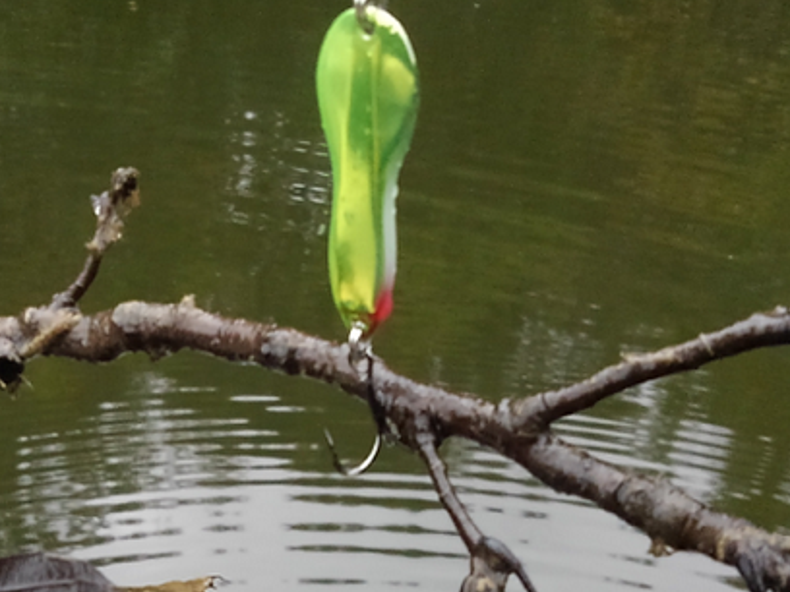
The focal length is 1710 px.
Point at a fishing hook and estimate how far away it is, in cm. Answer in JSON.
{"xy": [370, 403], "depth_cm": 18.6}
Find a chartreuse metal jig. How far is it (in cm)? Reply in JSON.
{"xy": [366, 149], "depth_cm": 18.2}
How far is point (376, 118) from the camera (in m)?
0.182
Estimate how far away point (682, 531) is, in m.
0.172
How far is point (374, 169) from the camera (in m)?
0.183
